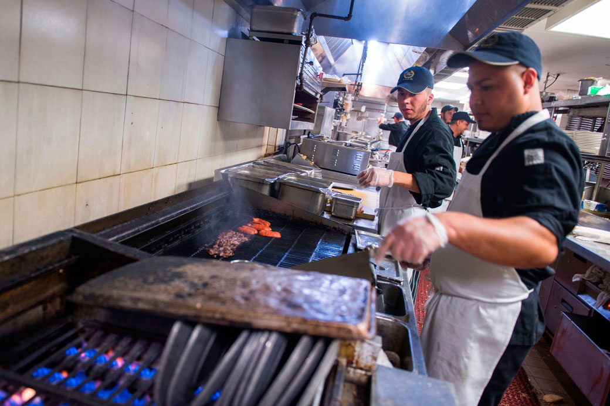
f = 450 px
Range to the cook wearing black cap at (414, 155)?
(A) 11.8 ft
(B) 7.5 ft

(B) 7.5 ft

Range to the white latex glove at (413, 239)?
(A) 5.5 ft
(B) 3.1 ft

(B) 3.1 ft

Range to the black baseball cap at (502, 51)?
(A) 1.8 ft
(B) 3.8 ft
(C) 8.0 ft
(D) 17.2 ft

(B) 3.8 ft

Range to the white apron at (470, 302)?
(A) 4.4 ft
(B) 1.8 ft
(C) 7.0 ft
(D) 2.8 ft

(A) 4.4 ft

Would you say the white latex glove at (413, 239) is wider than 0.6 ft?
(A) Yes
(B) No

(B) No

Judging by the image, how wide do you think the cook wearing black cap at (414, 155) is?
(A) 1.5 ft
(B) 3.0 ft

(A) 1.5 ft

